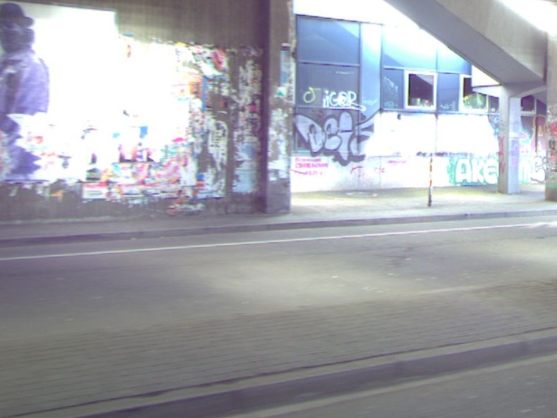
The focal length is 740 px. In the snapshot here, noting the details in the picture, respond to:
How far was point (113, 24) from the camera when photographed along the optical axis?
12528 mm

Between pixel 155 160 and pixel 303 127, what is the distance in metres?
5.48

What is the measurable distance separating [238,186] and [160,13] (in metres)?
3.19

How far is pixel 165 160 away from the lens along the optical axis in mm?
13070

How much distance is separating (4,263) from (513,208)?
30.9 ft

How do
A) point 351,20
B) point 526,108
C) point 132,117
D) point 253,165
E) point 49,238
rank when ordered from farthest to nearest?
point 526,108 → point 351,20 → point 253,165 → point 132,117 → point 49,238

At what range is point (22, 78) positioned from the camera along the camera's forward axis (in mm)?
12116

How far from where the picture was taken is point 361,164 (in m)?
18.4

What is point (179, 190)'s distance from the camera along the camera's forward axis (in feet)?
43.3

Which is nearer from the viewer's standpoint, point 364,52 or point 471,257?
point 471,257

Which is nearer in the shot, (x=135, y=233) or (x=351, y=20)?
(x=135, y=233)

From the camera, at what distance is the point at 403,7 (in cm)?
1635

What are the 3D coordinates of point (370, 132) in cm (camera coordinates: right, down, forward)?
(232, -183, 1837)

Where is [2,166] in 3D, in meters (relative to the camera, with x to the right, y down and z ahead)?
(-4.12, -0.67, 12.15)

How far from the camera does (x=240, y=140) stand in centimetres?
1351

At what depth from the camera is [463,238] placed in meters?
10.4

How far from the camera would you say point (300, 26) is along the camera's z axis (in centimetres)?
1741

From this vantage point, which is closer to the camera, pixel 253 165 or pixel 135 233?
pixel 135 233

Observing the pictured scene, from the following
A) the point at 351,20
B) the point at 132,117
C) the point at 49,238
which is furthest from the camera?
the point at 351,20

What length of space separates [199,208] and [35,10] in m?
4.02

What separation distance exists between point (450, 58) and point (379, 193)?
14.8 ft

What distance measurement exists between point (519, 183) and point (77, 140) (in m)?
11.9

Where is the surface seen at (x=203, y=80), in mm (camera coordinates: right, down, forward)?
(-1268, -2151, 13141)
